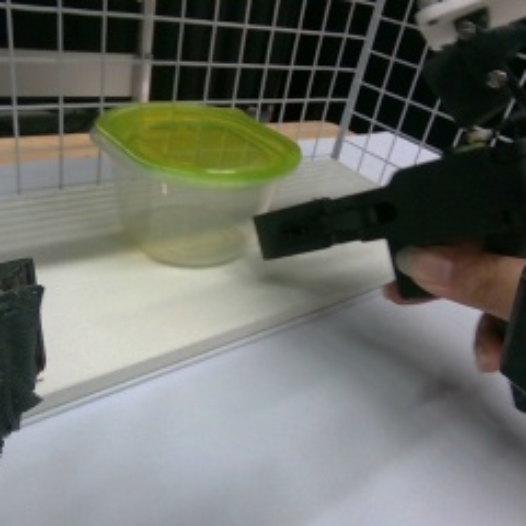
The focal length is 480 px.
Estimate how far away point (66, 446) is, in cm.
17.4
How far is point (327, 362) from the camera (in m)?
0.24
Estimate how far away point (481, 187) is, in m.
0.16
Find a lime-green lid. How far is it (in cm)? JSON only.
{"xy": [198, 143], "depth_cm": 28.7}
